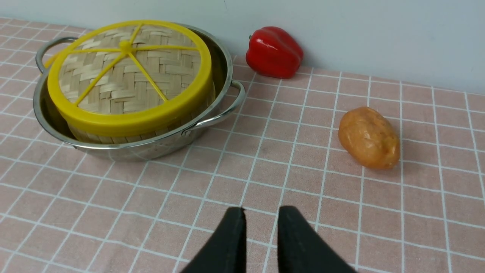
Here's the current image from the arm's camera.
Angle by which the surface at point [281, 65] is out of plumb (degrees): 2
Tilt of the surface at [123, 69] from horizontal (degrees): 9
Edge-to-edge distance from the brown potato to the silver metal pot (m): 0.131
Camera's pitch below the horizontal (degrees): 48
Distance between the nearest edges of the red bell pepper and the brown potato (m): 0.144
